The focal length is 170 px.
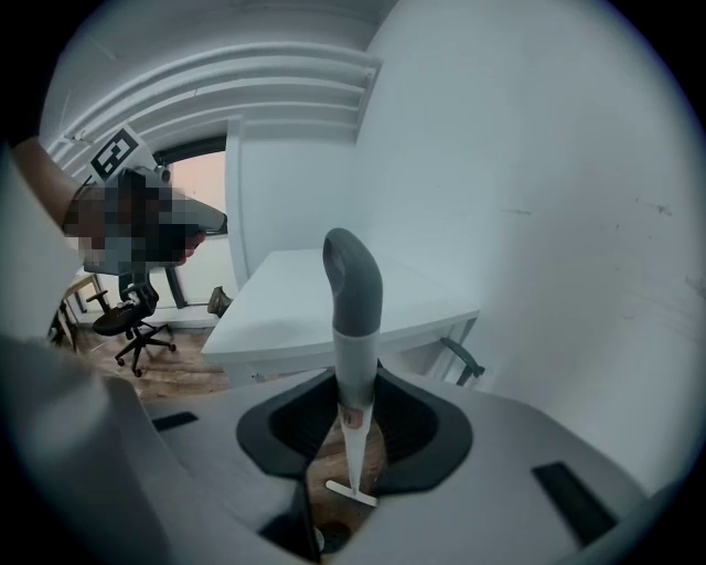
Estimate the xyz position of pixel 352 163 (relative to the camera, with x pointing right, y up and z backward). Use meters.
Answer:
(-0.024, 1.022, -1.214)

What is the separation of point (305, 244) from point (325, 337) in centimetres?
125.1

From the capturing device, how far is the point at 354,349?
3.38 inches

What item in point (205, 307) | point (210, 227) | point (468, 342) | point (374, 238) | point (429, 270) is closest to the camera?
point (210, 227)

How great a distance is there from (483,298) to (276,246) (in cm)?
143.8

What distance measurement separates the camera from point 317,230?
1359 mm

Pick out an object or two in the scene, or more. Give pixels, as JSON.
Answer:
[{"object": "slim broom", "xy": [355, 332]}]

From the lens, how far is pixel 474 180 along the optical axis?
13.20 inches

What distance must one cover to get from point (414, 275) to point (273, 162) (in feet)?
4.465

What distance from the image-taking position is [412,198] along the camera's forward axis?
0.599 meters

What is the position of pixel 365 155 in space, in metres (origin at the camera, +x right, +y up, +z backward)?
(0.071, 0.894, -0.967)

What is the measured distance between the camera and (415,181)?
1.851ft

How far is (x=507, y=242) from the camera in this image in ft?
0.945

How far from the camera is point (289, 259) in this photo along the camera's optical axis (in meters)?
0.742

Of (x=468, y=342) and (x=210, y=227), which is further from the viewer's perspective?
(x=468, y=342)

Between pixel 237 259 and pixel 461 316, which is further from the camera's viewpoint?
pixel 237 259

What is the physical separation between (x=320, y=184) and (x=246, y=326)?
1304 mm

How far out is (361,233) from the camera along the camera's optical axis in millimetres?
1185
